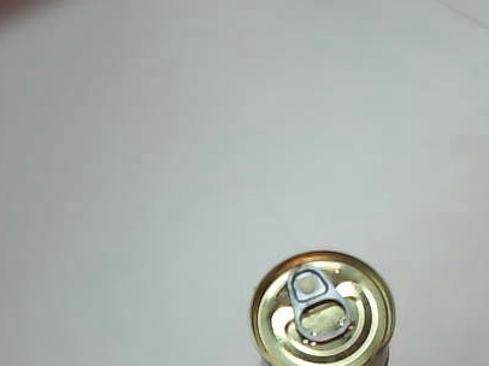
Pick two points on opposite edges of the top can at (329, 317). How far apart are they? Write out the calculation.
Actual size ≈ 5.2 cm
Endpoints: (251, 317), (394, 317)
Size in pixels = 394 − 251 = 143 px
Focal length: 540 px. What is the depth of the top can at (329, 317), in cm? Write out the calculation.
Depth = focal length × actual size ÷ size in pixels = 540 × 5.2 ÷ 143 = 19.6 cm
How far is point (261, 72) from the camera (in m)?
0.432
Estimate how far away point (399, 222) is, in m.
0.351
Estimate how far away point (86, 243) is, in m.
0.344
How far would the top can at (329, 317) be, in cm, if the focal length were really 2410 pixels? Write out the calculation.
Depth = focal length × actual size ÷ size in pixels = 2410 × 5.2 ÷ 143 = 87.6 cm
